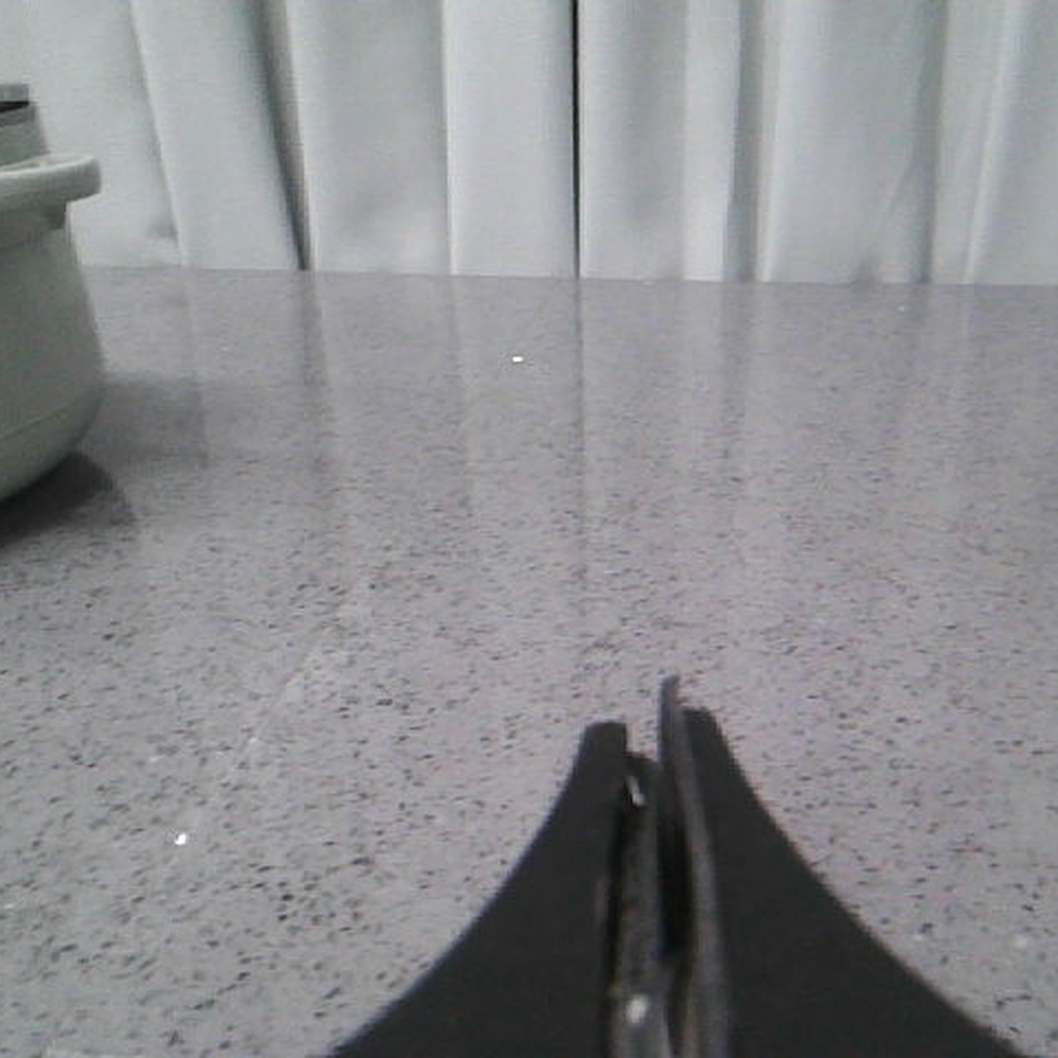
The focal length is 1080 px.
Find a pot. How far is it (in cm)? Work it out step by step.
Position in the image: (18, 375)
Endpoints: (18, 84), (18, 488)
Span in the image = 488 - 84 = 404 px
Physical span ~ 14.1 cm
Depth = focal length * physical span / span in the image = 1080 * 14.1 / 404 = 37.7 cm
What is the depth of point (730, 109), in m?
0.714
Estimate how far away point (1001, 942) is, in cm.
21.7
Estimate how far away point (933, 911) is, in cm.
22.5
